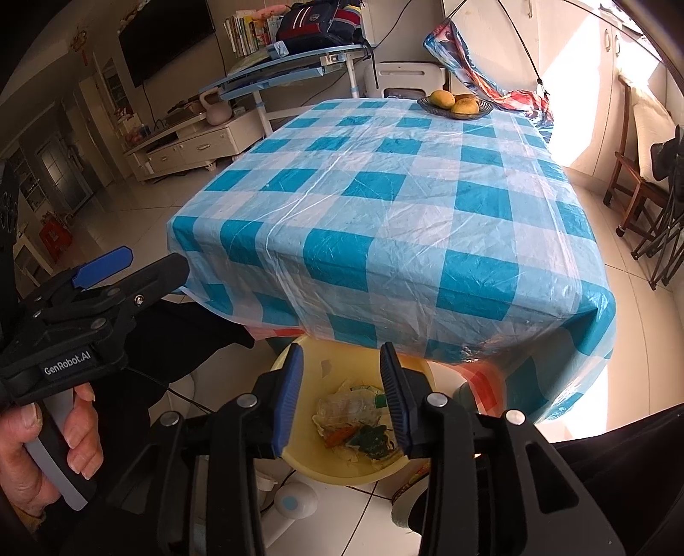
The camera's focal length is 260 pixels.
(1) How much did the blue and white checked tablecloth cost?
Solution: I can't tell the tablecloth's price from a photo.
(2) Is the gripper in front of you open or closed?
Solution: It's open.
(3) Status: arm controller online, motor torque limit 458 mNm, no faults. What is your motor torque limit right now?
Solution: 458 mNm.
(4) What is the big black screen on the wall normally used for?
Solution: Watching TV programmes and films.
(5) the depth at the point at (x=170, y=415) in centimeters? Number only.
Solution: 6.5
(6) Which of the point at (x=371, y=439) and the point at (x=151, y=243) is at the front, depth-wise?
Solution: point at (x=371, y=439)
